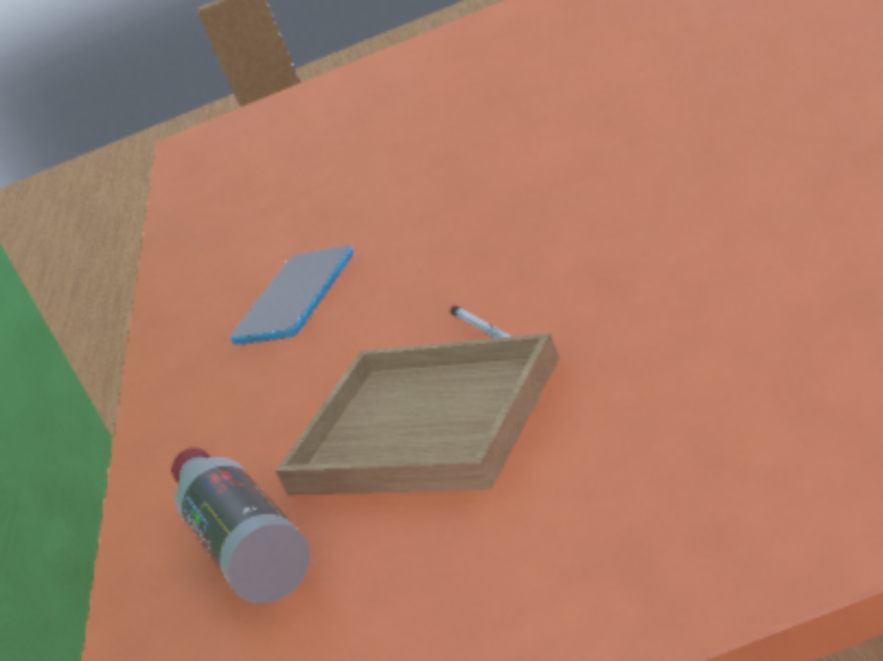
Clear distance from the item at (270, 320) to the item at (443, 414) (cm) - 13 centimetres
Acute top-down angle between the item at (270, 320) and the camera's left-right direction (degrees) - 71°
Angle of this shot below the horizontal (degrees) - 27°
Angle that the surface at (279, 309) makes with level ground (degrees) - 0°
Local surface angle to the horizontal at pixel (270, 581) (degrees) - 90°
